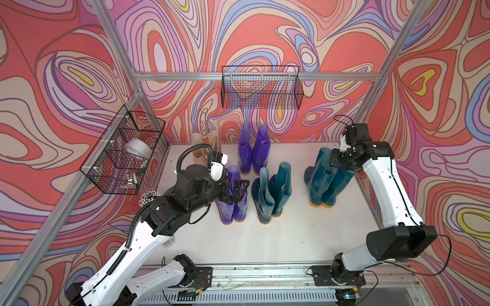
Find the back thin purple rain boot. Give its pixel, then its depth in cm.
(244, 145), 85.4 cm
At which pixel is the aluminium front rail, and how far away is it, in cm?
(230, 283), 74.2 cm
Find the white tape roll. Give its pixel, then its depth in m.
(137, 147), 0.752 m
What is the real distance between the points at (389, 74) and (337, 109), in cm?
27.5
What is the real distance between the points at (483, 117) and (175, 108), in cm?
122.0
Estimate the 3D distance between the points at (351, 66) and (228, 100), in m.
0.636
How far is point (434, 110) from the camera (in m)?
0.662
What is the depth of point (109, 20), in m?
0.728
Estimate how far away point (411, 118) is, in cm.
75.6
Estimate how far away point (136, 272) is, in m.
0.413
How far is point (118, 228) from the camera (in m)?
0.811
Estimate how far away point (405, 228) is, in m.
0.414
